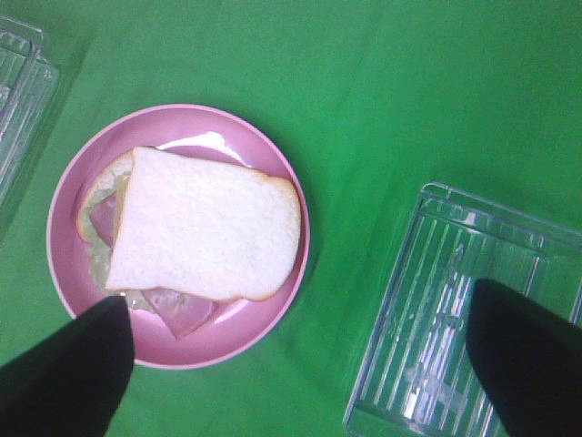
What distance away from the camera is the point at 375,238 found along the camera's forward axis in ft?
1.265

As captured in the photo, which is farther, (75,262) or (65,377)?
(75,262)

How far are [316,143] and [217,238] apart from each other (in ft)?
0.400

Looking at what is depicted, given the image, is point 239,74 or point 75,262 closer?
point 75,262

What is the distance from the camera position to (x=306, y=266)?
0.385m

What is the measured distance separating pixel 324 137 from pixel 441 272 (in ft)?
0.495

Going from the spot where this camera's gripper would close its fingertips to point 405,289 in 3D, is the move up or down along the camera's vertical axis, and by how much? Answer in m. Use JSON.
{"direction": "down", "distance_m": 0.041}

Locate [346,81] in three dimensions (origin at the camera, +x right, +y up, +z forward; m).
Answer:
(0.049, 0.106, 0.398)

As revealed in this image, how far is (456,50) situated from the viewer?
397mm

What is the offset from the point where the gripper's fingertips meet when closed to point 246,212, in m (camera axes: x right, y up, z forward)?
(-0.034, 0.024, 0.225)

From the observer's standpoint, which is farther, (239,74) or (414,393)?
(239,74)

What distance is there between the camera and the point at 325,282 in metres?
0.383

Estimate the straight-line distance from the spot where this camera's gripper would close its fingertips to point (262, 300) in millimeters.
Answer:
224

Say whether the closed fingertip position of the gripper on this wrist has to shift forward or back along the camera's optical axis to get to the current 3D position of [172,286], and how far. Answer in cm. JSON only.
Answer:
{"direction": "forward", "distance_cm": 21.2}

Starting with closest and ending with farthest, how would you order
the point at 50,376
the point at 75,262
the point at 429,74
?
the point at 50,376, the point at 75,262, the point at 429,74

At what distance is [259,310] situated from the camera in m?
0.366

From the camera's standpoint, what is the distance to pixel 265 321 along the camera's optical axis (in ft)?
1.172

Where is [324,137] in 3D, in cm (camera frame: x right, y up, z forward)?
(2.9, 5.7, 39.5)

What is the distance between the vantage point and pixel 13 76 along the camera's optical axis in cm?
40.1

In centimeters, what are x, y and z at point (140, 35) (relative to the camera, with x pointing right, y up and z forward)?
(-13.3, 14.7, 40.5)

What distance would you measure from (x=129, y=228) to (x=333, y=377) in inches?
7.92

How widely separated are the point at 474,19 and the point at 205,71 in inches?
9.38

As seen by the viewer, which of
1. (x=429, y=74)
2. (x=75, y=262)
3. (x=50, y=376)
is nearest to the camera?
(x=50, y=376)

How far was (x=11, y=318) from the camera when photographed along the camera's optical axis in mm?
384

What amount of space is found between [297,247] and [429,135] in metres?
0.153

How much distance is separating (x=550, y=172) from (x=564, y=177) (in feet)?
0.039

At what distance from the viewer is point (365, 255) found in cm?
38.4
